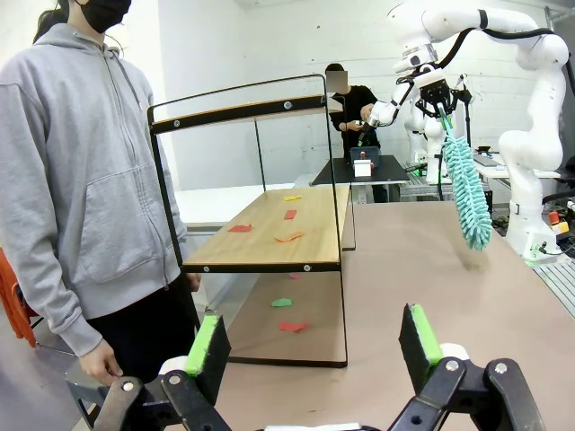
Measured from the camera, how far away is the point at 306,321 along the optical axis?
52.4 cm

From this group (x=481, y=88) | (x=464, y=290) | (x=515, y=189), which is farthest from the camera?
(x=481, y=88)

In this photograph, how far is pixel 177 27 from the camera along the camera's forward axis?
6.219 feet

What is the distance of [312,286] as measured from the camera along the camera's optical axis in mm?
630

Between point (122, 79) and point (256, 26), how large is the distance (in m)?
2.97

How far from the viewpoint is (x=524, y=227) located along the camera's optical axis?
80.9 cm

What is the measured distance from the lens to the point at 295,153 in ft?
11.33

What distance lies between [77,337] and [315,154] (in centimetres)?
318.9

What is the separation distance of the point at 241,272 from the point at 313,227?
136mm

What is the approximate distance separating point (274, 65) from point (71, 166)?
306.3cm

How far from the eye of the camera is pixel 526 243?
31.93 inches

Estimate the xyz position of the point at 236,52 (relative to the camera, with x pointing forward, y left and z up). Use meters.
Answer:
(2.889, 0.504, 1.650)

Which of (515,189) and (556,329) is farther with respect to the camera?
(515,189)

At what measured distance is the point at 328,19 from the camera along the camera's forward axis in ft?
9.41

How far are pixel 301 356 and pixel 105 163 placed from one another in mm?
454

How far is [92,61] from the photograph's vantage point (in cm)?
49.2

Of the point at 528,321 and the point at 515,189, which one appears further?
the point at 515,189

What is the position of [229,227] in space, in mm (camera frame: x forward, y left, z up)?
(514, 93, -11)

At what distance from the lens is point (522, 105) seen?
280.4cm

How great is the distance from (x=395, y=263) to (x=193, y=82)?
2055 mm

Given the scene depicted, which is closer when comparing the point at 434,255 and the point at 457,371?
the point at 457,371

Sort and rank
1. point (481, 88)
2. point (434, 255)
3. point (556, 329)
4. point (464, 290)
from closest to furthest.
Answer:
point (556, 329) < point (464, 290) < point (434, 255) < point (481, 88)

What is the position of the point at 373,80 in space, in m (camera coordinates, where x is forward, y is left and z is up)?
(3.023, -0.863, 1.420)
